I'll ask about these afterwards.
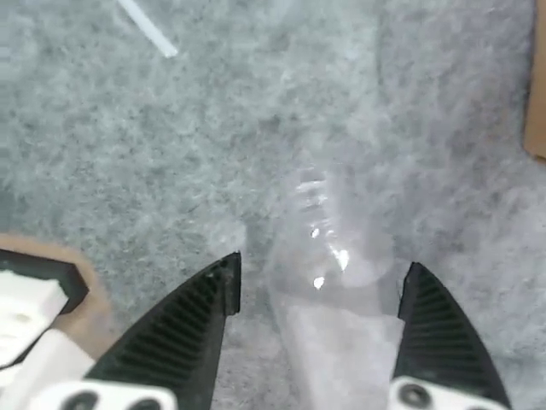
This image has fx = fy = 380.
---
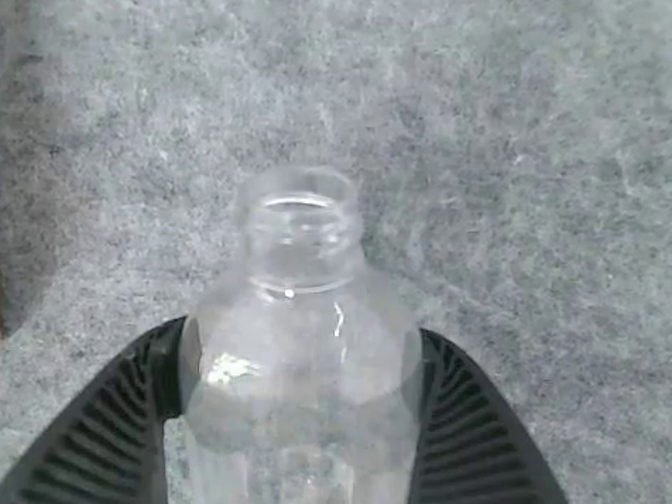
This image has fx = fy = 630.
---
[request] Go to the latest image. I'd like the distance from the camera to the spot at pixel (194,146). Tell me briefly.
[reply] 18 centimetres.
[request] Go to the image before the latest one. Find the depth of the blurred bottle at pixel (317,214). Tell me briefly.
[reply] Approximately 14 centimetres.
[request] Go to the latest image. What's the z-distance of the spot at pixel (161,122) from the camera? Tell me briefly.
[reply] The depth is 18 centimetres.
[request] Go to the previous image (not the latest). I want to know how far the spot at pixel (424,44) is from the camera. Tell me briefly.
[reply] Roughly 12 centimetres from the viewpoint.
